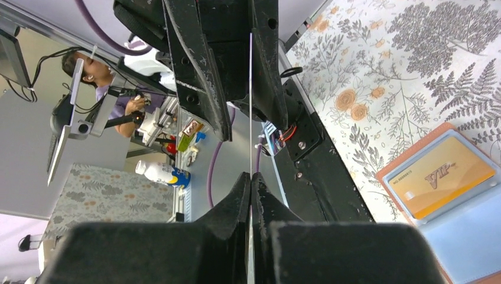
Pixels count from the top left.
Input: i wonder if the gold card is wider than 3 centimeters
A: No B: Yes
Output: B
